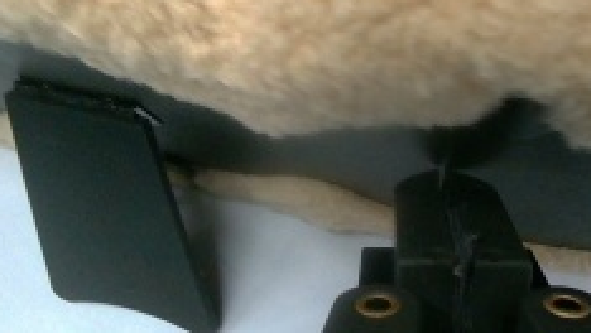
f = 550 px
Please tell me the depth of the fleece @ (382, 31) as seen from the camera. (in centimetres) 6.7
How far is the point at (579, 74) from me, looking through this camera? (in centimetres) 6.2
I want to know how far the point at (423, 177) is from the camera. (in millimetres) 106
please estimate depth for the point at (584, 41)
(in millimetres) 60
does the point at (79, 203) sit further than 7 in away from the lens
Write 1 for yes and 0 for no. 0
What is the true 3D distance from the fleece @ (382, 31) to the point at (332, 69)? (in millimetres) 8
